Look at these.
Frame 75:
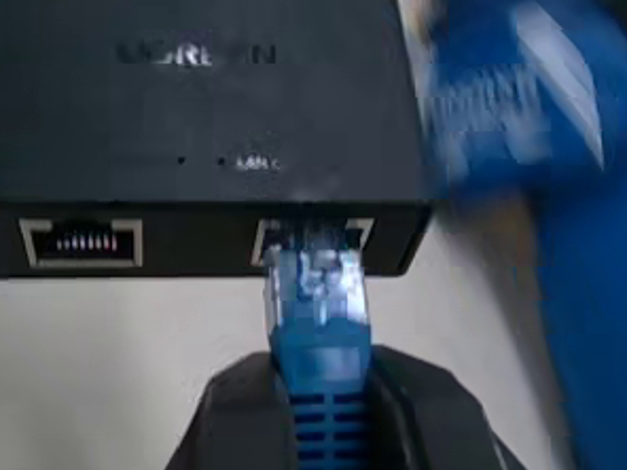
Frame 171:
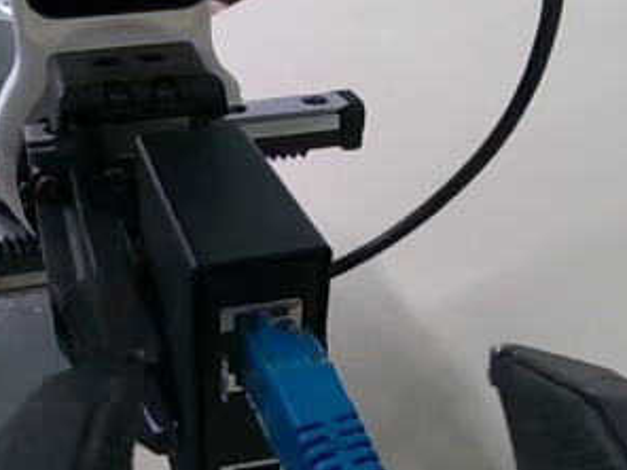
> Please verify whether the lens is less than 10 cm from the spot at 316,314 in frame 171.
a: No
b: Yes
a
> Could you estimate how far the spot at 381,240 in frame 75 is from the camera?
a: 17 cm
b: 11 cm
b
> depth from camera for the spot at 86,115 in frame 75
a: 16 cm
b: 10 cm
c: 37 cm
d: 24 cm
b
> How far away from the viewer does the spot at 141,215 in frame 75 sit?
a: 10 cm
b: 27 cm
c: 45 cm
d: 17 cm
a
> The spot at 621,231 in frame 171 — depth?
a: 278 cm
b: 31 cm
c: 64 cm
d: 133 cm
b
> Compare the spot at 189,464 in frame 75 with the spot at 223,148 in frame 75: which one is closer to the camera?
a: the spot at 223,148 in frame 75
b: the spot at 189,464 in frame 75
b
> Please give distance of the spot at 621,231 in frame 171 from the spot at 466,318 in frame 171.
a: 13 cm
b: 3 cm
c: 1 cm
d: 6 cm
d
